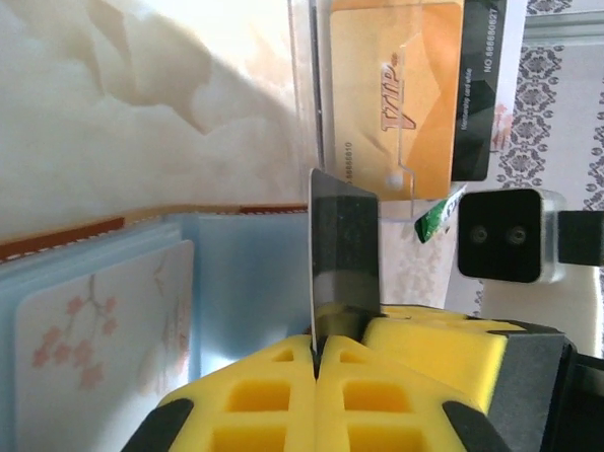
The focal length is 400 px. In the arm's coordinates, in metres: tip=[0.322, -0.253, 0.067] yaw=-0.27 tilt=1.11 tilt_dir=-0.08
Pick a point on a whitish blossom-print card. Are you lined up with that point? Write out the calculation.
Whitish blossom-print card: pixel (103, 337)
Spot straight below the gripper: (171, 309)
Error right in the picture ~ -0.022 m
Error up in the picture ~ 0.003 m
Picture right, in the arm's axes = (cos(yaw), sin(yaw)) = (cos(-0.27), sin(-0.27)) = (0.964, -0.267)
Picture up, in the arm's axes = (-sin(yaw), cos(yaw)) = (0.267, 0.964)
Move = error right * picture right + error up * picture up = -0.022 * (0.964, -0.267) + 0.003 * (0.267, 0.964) = (-0.020, 0.009) m
Target = tip + move = (0.322, -0.253) + (-0.020, 0.009) = (0.302, -0.244) m
Distance to move = sqrt((-0.020)**2 + 0.009**2) = 0.022 m
Lined up (within 0.02 m)? 0.022 >= 0.02, so no
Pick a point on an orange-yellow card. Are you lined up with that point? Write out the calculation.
Orange-yellow card: pixel (396, 39)
Spot straight below the gripper: (171, 309)
Error right in the picture ~ 0.107 m
Error up in the picture ~ 0.082 m
Picture right, in the arm's axes = (cos(yaw), sin(yaw)) = (cos(-0.27), sin(-0.27)) = (0.964, -0.267)
Picture up, in the arm's axes = (-sin(yaw), cos(yaw)) = (0.267, 0.964)
Move = error right * picture right + error up * picture up = 0.107 * (0.964, -0.267) + 0.082 * (0.267, 0.964) = (0.125, 0.050) m
Target = tip + move = (0.322, -0.253) + (0.125, 0.050) = (0.447, -0.203) m
Distance to move = sqrt(0.125**2 + 0.050**2) = 0.135 m
Lined up (within 0.02 m)? 0.135 >= 0.02, so no
